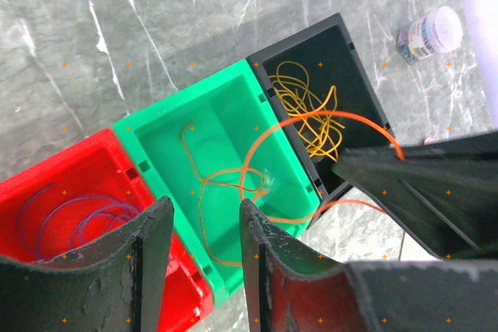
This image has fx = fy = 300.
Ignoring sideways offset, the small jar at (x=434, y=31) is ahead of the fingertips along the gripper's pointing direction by 31.0 cm.
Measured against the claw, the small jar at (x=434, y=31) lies right.
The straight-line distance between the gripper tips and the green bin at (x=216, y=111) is 17.5 cm.
